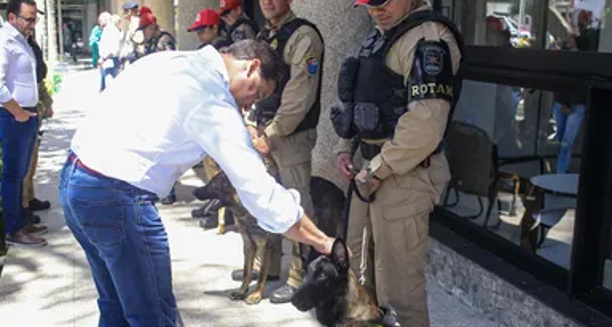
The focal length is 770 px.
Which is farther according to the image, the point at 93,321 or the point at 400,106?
the point at 93,321

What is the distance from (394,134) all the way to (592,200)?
1.44 metres

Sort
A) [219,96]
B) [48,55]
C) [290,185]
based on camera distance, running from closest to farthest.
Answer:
[219,96]
[290,185]
[48,55]

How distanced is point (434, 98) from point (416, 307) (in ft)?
4.00

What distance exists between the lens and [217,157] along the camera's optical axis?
3.20 m

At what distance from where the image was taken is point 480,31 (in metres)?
6.41

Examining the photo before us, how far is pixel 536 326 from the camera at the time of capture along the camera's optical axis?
4.77 metres

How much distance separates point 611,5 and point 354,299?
8.85 ft

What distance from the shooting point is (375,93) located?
433 centimetres

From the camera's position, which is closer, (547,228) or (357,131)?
(357,131)

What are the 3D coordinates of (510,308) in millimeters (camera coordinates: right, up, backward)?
(1362, -966, -5066)

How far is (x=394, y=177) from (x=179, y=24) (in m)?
7.96

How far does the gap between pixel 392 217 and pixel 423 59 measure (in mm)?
930

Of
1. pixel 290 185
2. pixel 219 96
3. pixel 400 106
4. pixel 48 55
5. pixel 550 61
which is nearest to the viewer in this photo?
pixel 219 96

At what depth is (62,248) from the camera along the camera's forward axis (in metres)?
7.21

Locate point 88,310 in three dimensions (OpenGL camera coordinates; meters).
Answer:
(-1.63, -1.10, -5.66)

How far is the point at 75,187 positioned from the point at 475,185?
13.2 ft

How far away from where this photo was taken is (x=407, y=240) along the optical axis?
435 cm

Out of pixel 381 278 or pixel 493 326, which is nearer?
pixel 381 278

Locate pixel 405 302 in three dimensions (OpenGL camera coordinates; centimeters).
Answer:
(57, -79, -434)

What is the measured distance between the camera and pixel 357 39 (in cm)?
582

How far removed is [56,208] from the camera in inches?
351

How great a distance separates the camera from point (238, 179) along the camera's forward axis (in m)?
3.17
